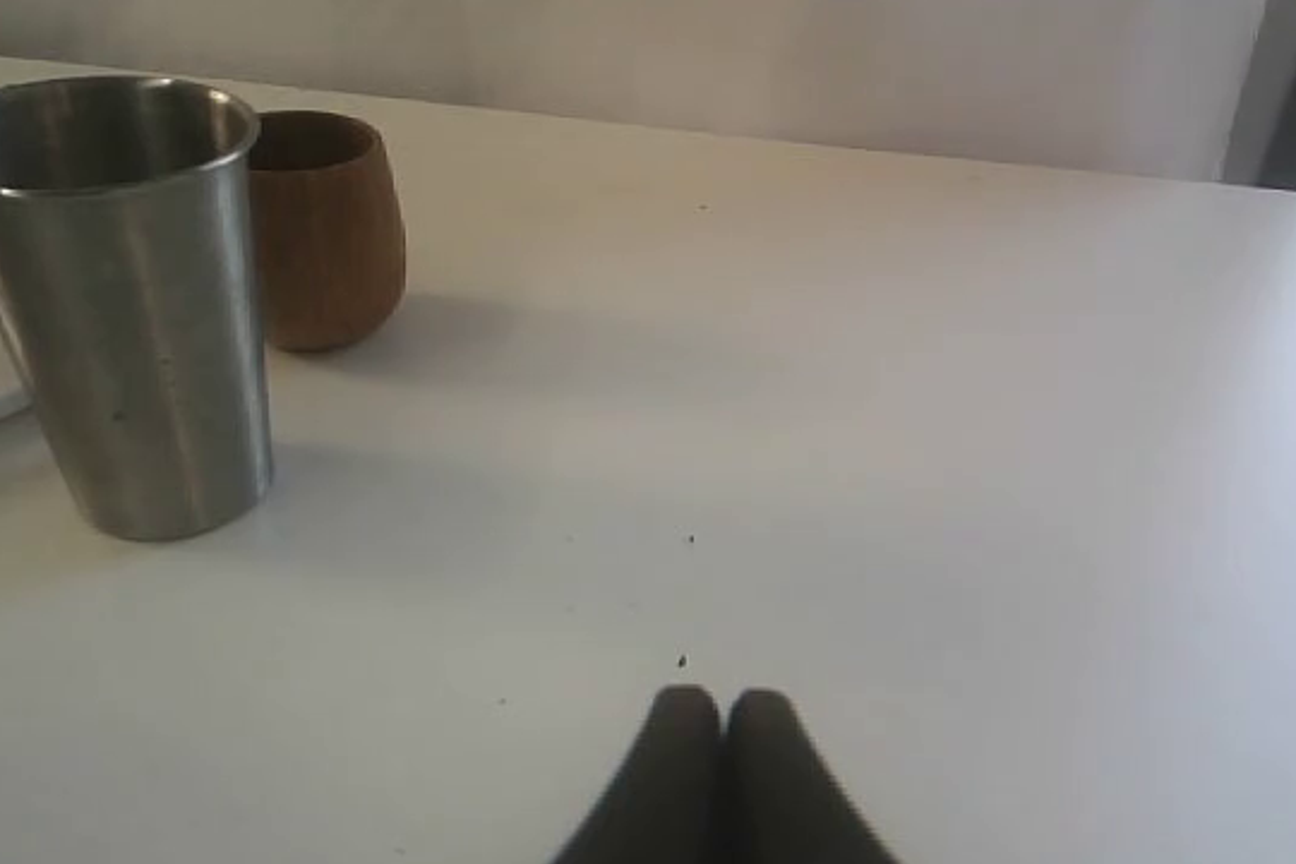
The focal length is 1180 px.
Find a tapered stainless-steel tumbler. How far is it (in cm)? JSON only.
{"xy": [80, 282], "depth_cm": 30.2}
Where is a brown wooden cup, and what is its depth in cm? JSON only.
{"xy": [320, 174], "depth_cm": 41.3}
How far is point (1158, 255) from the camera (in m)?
0.595
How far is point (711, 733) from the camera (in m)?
0.106
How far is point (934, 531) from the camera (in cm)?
39.4
